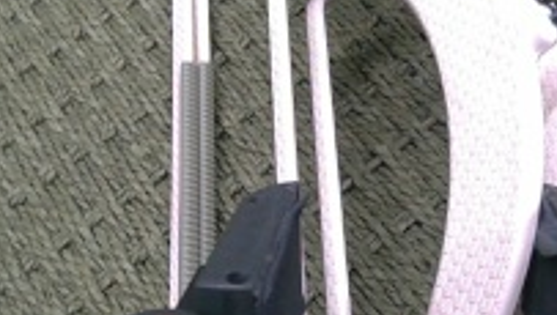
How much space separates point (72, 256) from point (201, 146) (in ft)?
0.189

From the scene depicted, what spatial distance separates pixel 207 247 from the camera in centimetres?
19.9

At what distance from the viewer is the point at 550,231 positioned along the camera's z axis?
81mm

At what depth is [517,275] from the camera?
0.081 m

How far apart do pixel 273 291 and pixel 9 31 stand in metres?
0.231

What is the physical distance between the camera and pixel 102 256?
209 millimetres

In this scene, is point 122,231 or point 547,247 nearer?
point 547,247

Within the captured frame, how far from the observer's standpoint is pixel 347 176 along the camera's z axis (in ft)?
0.667

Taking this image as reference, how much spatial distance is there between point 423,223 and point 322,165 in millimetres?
39

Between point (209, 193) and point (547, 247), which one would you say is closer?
point (547, 247)

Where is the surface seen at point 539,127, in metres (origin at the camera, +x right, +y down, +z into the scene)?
(0.038, -0.004, 0.082)

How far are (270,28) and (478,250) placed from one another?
0.152 meters

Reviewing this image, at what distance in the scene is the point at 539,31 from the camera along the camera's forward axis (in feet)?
0.295

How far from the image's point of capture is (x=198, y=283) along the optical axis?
75 millimetres

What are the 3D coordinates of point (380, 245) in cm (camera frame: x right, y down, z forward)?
(3.3, 2.8, 19.0)

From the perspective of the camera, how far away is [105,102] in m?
0.240

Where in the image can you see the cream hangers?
[487, 209]
